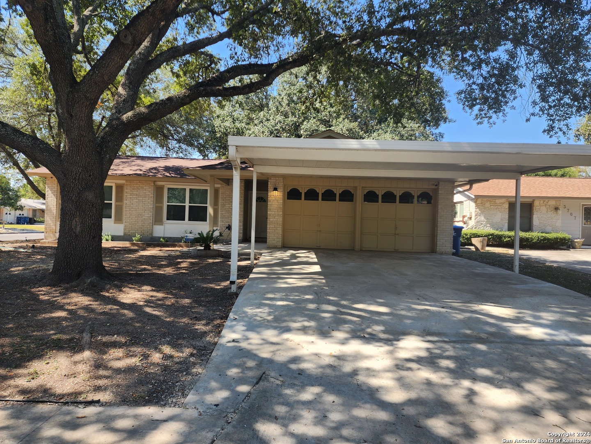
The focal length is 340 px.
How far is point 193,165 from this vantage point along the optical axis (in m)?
16.1

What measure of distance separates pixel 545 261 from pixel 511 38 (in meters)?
8.03

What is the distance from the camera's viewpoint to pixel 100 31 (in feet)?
36.9

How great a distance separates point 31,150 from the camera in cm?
656

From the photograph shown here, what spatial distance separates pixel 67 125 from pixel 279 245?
7.81 meters

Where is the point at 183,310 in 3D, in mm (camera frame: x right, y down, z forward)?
(-1836, 1445, 5633)

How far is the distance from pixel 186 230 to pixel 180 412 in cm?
1337

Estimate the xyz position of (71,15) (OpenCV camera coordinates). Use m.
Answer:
(-7.11, -6.54, 10.88)

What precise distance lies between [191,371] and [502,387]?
10.2 feet

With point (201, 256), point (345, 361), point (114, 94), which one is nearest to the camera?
point (345, 361)

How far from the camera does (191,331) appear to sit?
475 centimetres

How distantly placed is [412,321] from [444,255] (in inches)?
332

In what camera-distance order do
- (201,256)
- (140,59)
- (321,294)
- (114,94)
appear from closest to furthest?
1. (321,294)
2. (140,59)
3. (201,256)
4. (114,94)

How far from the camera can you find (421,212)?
42.9 ft

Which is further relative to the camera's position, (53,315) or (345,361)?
(53,315)

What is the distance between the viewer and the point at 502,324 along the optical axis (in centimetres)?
495

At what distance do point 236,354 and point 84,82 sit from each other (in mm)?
5936

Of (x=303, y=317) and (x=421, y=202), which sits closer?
(x=303, y=317)

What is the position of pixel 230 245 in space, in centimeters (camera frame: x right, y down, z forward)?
(-270, 96, 1416)

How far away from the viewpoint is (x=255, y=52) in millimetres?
10633

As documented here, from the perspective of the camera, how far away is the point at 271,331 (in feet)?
15.3

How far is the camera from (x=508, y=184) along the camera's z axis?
1867 cm
